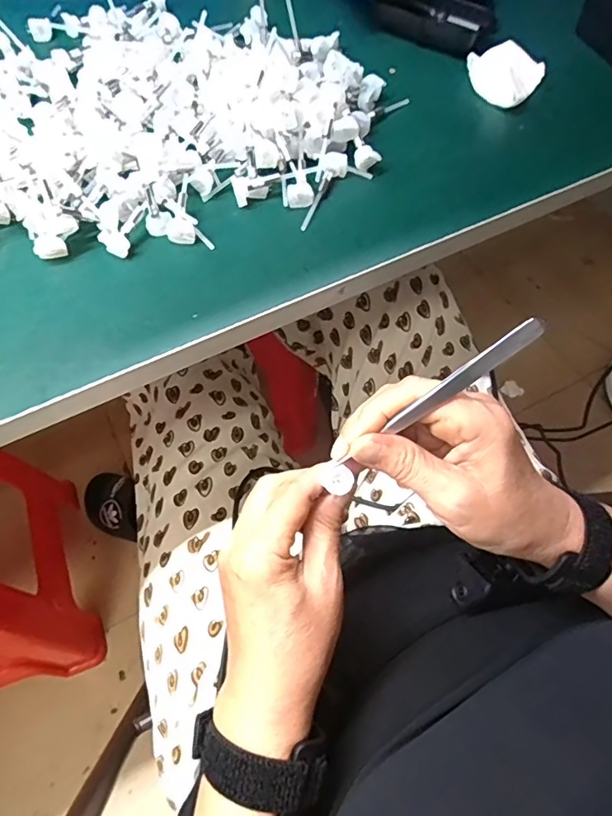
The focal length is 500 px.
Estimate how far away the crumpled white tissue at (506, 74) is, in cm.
43.2
